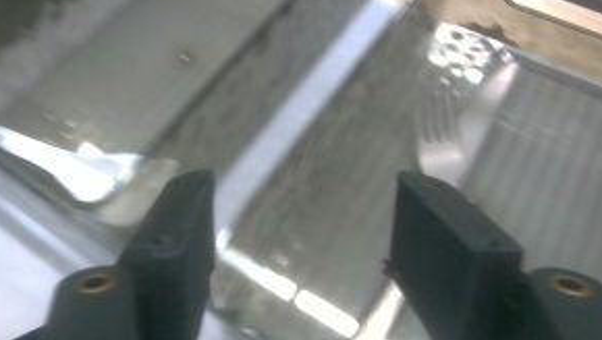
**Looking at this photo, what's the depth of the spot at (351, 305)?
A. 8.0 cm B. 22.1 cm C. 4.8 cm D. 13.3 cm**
B.

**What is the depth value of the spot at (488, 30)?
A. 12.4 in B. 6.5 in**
A.

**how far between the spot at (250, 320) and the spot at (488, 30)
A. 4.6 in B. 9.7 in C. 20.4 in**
B.

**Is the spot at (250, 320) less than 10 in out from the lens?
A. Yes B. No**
A.

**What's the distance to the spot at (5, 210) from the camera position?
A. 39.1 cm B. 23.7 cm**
B.

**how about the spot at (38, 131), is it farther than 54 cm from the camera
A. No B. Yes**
A.

